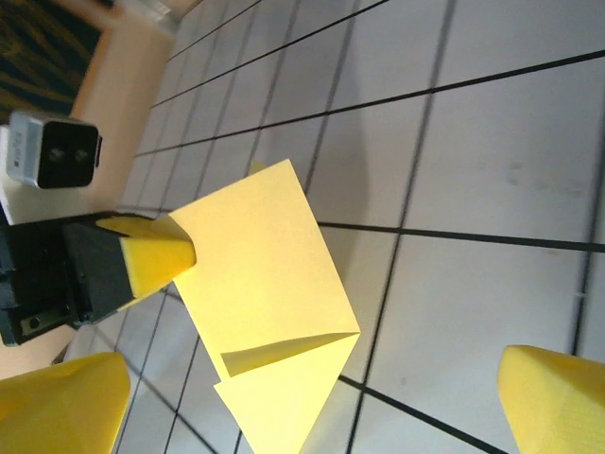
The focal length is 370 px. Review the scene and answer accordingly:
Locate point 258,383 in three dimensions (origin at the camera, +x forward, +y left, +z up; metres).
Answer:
(0.218, 0.026, -0.089)

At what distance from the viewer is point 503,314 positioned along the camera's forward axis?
18.4 centimetres

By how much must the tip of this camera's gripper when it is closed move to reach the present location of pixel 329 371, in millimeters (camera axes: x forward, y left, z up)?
(123, -14, -47)

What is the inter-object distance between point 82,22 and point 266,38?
1.536 ft

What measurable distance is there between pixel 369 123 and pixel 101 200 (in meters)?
0.634

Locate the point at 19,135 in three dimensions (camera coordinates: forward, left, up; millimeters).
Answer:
(206, 158, 53)

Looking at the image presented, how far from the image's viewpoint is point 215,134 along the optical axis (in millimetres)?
476

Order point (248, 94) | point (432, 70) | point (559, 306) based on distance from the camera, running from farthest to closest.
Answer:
point (248, 94), point (432, 70), point (559, 306)

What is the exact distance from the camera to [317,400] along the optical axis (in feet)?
0.735

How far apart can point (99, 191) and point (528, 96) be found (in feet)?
2.438

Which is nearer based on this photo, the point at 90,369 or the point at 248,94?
the point at 90,369

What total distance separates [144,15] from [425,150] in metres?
0.759

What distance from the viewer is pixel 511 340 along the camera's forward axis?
17.8 cm

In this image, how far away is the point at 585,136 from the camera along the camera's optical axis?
0.592ft

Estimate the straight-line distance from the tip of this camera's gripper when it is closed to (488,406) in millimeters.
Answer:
131

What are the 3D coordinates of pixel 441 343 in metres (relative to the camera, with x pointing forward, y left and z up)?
(0.201, -0.076, -0.061)

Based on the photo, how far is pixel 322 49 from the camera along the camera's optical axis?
359 mm

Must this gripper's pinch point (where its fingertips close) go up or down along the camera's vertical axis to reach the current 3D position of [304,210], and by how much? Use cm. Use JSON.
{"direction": "up", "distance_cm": 4.6}

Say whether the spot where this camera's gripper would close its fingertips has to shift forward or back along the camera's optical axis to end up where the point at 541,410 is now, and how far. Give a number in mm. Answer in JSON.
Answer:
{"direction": "back", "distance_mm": 18}

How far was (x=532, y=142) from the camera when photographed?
7.77 inches

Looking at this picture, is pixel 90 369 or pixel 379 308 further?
pixel 379 308

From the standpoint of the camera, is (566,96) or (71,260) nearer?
(566,96)

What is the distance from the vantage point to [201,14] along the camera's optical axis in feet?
2.151

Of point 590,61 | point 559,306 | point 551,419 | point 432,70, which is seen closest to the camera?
point 551,419

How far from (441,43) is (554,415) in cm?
25.5

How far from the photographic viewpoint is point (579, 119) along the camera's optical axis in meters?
0.184
